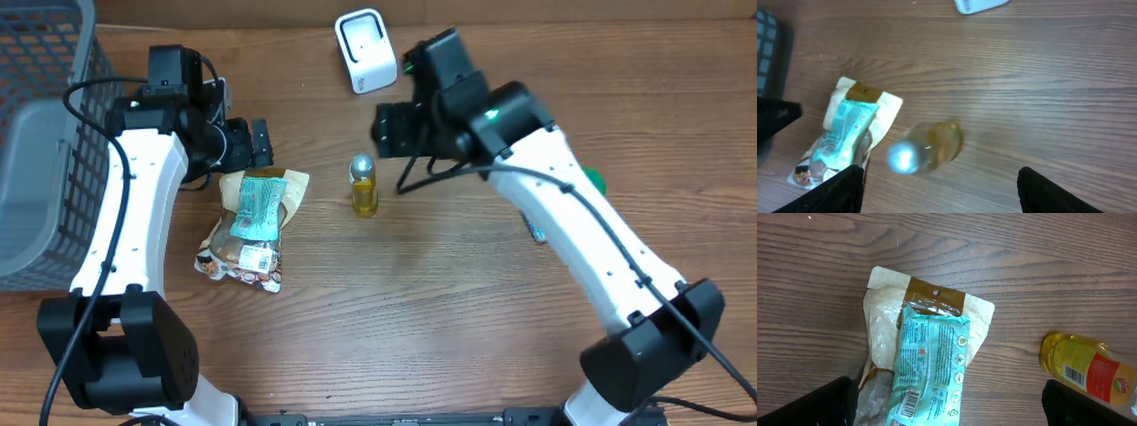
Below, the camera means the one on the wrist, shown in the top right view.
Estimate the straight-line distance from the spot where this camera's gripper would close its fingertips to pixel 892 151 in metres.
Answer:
0.093

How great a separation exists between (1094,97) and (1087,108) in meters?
0.017

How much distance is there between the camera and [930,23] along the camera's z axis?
0.357 metres

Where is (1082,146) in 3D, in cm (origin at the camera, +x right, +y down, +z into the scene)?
(19.6, 5.7, 27.1)

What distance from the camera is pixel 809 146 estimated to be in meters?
0.413

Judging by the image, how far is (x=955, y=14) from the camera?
345mm

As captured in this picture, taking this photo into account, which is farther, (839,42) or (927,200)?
(839,42)

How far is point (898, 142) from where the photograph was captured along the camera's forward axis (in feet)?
0.572

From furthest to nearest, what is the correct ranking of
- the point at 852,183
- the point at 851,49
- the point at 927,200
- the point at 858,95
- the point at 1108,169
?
1. the point at 851,49
2. the point at 858,95
3. the point at 927,200
4. the point at 1108,169
5. the point at 852,183

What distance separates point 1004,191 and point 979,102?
14.5 cm

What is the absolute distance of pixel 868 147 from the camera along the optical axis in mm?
352

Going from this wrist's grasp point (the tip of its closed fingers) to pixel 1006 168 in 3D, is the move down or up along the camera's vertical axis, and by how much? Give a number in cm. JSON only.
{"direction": "down", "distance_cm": 6.2}

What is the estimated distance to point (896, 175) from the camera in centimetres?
34.9

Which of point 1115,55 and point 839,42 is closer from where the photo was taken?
point 1115,55

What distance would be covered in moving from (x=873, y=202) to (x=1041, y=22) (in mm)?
429

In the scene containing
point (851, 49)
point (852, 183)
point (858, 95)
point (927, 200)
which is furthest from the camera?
point (851, 49)

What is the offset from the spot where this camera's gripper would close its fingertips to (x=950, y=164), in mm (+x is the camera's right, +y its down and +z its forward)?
(9, 64, 227)

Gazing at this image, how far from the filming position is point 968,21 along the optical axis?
0.337 m

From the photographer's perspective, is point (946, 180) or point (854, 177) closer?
point (854, 177)

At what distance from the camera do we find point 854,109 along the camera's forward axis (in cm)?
34.1

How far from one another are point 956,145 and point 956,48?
169 millimetres

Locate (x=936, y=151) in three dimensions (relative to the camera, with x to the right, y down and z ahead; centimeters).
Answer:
(-1.0, 4.9, 20.5)

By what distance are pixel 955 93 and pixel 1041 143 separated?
0.156 metres

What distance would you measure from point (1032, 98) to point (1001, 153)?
0.097 metres

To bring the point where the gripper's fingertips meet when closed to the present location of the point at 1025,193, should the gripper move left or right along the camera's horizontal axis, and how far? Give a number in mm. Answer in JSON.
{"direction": "right", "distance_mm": 36}

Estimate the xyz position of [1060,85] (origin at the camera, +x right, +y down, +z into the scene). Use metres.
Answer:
(0.173, -0.029, 0.286)

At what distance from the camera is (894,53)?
373mm
